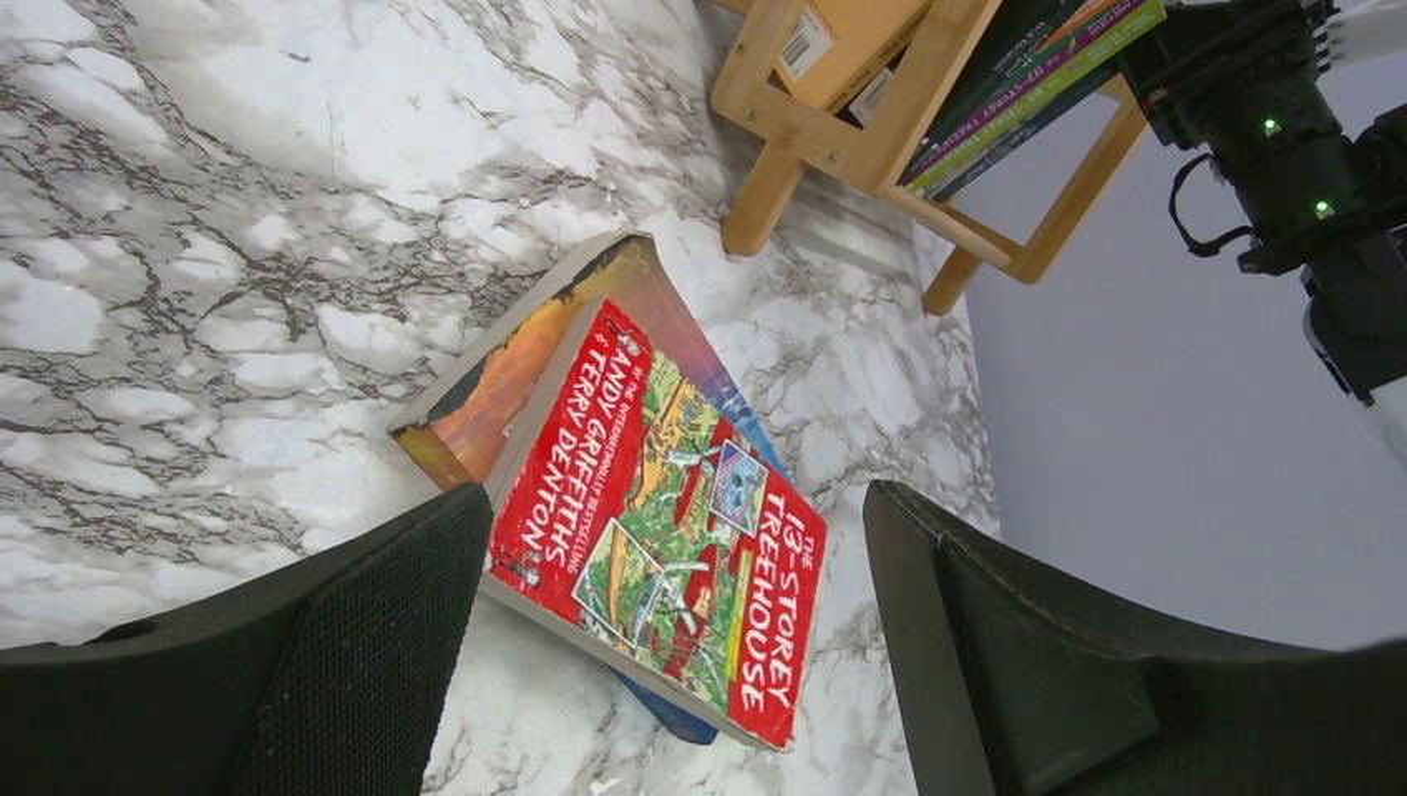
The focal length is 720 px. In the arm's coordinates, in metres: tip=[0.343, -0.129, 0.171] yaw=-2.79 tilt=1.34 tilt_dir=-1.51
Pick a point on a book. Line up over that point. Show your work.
Book: at (657, 539)
Where the gripper would land: (325, 556)
Offset right in the picture ≈ 0.118 m
Offset up in the picture ≈ 0.015 m
Picture right, in the arm's axes = (cos(yaw), sin(yaw)) = (cos(-2.79), sin(-2.79)) = (-0.939, -0.344)
Picture up, in the arm's axes = (-sin(yaw), cos(yaw)) = (0.344, -0.939)
Move = offset right * picture right + offset up * picture up = 0.118 * (-0.939, -0.344) + 0.015 * (0.344, -0.939) = (-0.106, -0.055) m
New position = tip + move = (0.343, -0.129) + (-0.106, -0.055) = (0.237, -0.184) m
Length of the move = sqrt((-0.106)^2 + (-0.055)^2) = 0.119 m
Lined up already (within 0.02 m)? 0.119 >= 0.02, so no
